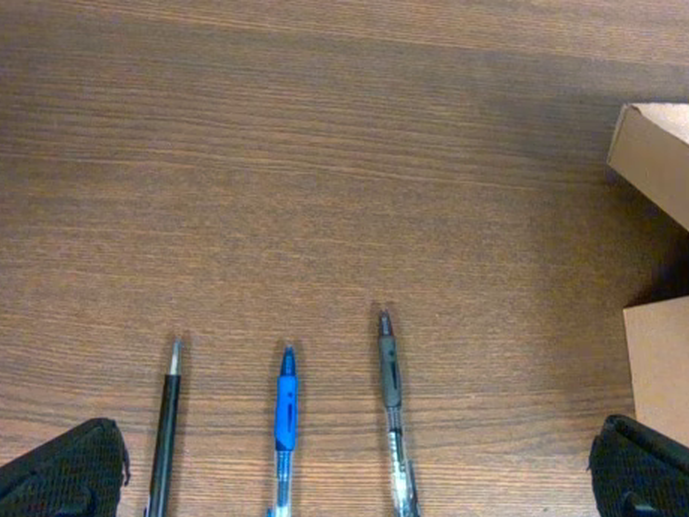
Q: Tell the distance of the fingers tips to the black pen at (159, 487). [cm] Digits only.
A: 22.0
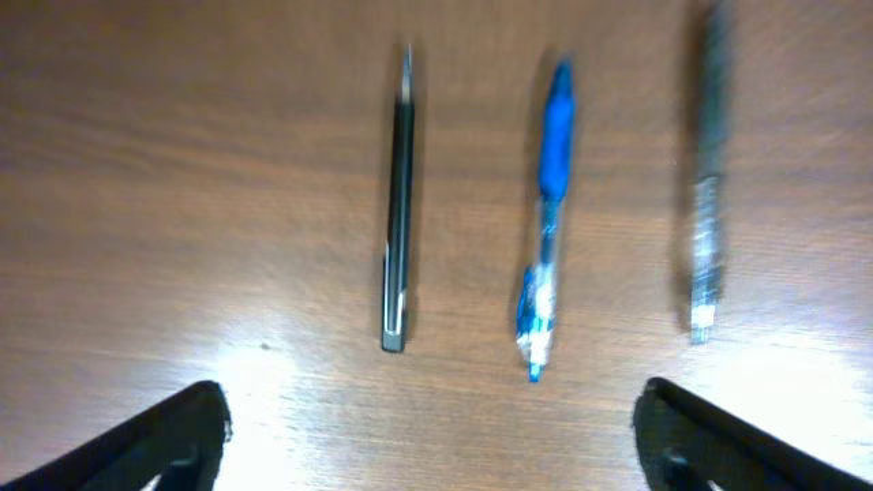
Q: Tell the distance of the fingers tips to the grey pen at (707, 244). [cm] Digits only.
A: 15.5
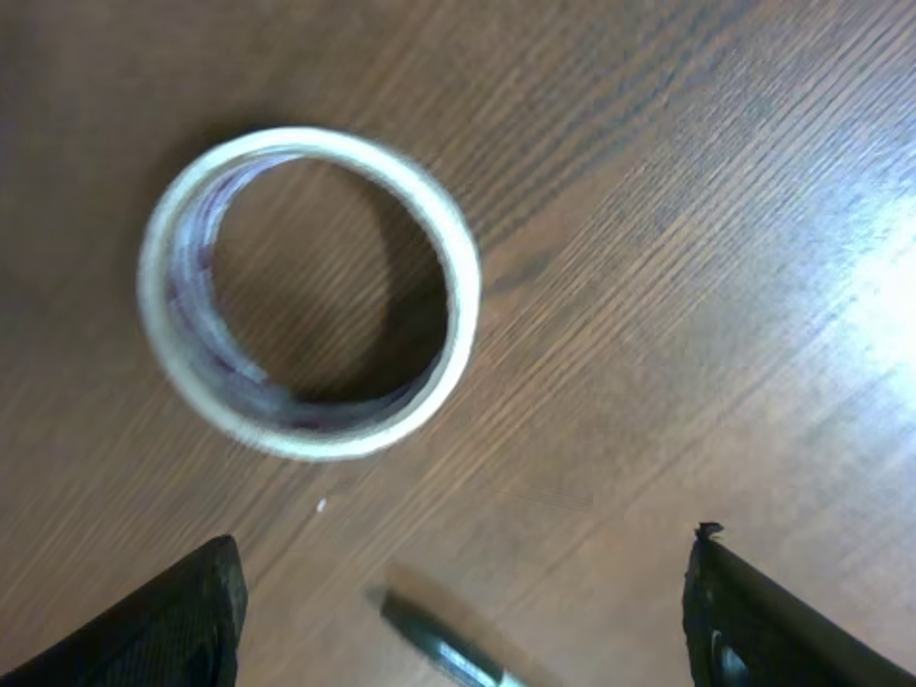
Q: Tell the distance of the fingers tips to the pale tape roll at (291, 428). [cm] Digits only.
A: 10.1
